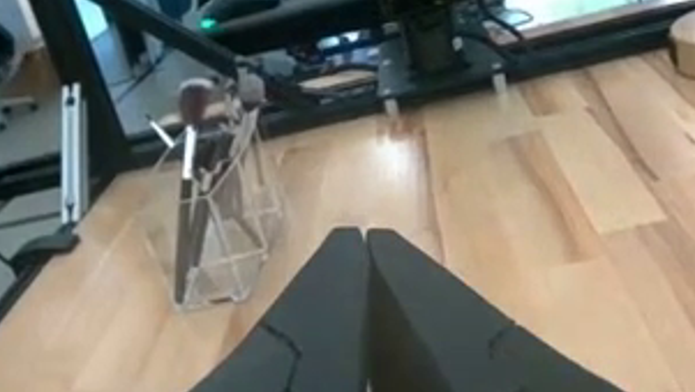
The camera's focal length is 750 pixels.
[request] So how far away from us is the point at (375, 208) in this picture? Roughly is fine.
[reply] 57 centimetres or so.
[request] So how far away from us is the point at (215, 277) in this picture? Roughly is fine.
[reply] 53 centimetres or so.
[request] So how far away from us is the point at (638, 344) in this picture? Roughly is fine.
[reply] 37 centimetres or so.
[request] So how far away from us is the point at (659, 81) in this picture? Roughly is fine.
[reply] 65 centimetres or so.
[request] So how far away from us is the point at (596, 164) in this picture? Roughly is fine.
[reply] 55 centimetres or so.
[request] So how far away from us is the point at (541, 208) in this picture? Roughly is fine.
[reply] 51 centimetres or so.
